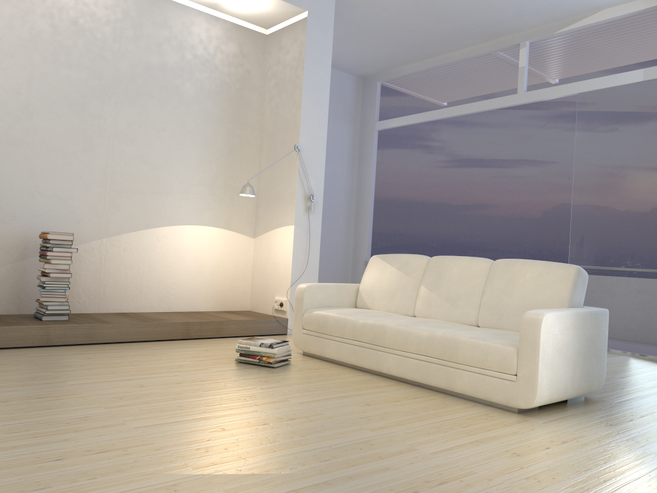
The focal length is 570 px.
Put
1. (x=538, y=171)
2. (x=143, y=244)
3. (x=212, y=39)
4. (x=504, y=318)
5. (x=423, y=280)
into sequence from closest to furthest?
(x=504, y=318) < (x=423, y=280) < (x=143, y=244) < (x=212, y=39) < (x=538, y=171)

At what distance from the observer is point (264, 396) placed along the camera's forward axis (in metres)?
3.14

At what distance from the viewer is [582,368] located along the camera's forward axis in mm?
3311

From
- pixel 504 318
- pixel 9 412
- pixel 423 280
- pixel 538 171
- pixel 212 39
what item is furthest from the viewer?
pixel 538 171

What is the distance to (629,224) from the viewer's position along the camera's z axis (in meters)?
5.72

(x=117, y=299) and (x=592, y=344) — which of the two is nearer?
(x=592, y=344)

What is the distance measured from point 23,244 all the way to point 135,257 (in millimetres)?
956

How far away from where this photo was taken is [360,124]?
8788mm

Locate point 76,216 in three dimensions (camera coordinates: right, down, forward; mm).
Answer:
(-2206, -261, 4984)

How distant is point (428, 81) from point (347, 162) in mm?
1697

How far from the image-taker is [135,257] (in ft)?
17.5

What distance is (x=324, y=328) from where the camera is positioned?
4.31 metres

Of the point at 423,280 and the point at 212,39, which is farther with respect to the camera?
the point at 212,39

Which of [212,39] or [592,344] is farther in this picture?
[212,39]

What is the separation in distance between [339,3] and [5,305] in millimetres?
4481

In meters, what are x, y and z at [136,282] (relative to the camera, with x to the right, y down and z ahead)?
(-1.81, 0.33, 5.35)

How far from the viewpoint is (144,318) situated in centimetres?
496

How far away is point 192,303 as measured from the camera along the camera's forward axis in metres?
5.73

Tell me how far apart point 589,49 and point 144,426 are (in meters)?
6.71

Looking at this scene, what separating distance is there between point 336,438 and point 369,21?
5.46 m

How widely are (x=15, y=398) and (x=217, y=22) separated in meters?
4.31

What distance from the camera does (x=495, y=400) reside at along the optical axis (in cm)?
318

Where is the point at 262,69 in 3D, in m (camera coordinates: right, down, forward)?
(-0.72, -1.93, 6.20)
